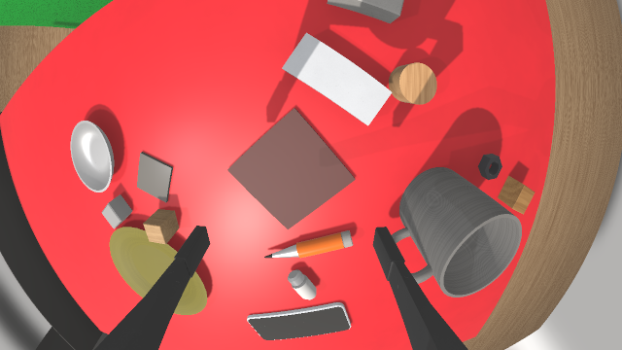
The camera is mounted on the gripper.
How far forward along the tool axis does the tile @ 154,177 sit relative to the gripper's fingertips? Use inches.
Approximately 3.7in
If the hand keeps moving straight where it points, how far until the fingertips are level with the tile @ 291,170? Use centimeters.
Approximately 9.0cm
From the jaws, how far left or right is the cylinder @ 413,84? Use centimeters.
9.6cm to the right
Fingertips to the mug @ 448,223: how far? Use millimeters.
Approximately 116mm
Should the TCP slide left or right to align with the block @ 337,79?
Right
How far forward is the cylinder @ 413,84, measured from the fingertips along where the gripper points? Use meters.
Approximately 0.063m
